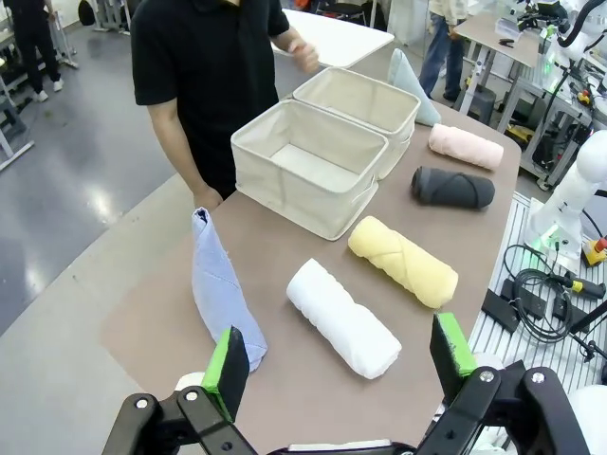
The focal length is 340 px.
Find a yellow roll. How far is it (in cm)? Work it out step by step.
Location: (412, 265)
Edges: (356, 226), (452, 296)
Size in the image = √((452 − 356)² + (296 − 226)²) = 119 px
Physical size ≈ 22.3 cm
Depth = focal length × physical size ÷ size in the image = 340 × 22.3 ÷ 119 = 63.7 cm
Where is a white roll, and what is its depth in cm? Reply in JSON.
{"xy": [367, 346], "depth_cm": 50.7}
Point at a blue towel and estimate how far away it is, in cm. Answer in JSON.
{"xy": [218, 293], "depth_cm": 50.3}
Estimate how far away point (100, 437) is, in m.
1.097
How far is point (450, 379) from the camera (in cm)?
9.9
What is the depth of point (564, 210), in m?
0.797
